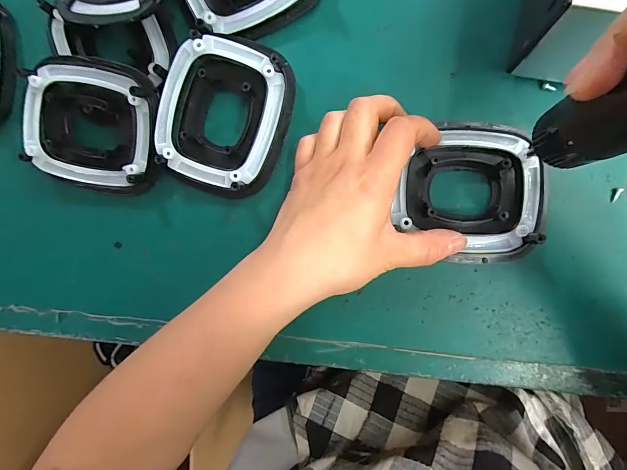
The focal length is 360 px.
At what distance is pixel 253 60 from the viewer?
253 millimetres

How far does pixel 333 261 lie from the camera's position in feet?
0.66

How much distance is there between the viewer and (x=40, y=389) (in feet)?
2.54

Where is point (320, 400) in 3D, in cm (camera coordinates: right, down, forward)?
(0.8, 16.7, 36.2)

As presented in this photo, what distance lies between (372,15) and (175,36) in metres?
0.15

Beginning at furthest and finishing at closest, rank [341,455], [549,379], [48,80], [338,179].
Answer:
1. [341,455]
2. [48,80]
3. [549,379]
4. [338,179]

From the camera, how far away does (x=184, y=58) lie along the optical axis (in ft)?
0.83

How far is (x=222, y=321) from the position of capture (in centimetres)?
21.1

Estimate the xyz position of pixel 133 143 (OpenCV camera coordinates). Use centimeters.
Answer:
(-13.3, -6.8, 27.1)

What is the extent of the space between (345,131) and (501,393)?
11.94 inches

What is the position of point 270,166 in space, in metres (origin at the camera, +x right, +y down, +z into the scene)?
(-0.031, -0.051, 0.266)

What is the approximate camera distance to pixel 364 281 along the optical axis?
21.9cm

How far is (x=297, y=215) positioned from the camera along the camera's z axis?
0.22 metres

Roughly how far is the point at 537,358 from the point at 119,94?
0.34 meters

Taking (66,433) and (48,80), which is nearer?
(66,433)

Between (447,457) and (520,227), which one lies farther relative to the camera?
(447,457)

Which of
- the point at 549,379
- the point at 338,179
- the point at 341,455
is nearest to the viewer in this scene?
the point at 338,179

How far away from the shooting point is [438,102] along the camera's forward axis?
25.0 centimetres

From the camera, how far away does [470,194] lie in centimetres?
24.5

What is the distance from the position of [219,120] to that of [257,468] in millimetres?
288

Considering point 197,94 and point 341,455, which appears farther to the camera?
point 341,455

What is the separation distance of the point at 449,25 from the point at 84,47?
27.5 cm

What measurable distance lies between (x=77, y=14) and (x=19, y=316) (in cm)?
23.9
